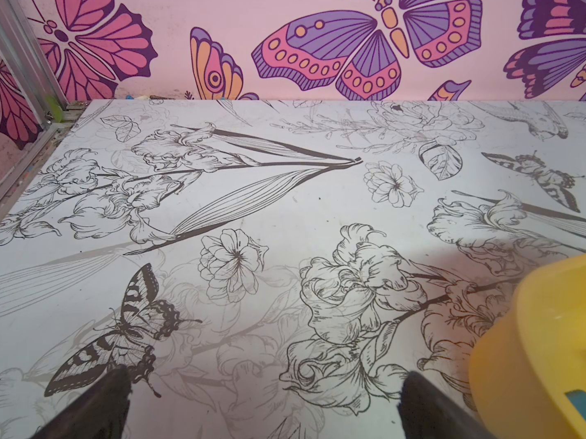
Robot, how far are your fingertips from the yellow tray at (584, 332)?
(a) 22.4 cm
(b) 37.8 cm
(a)
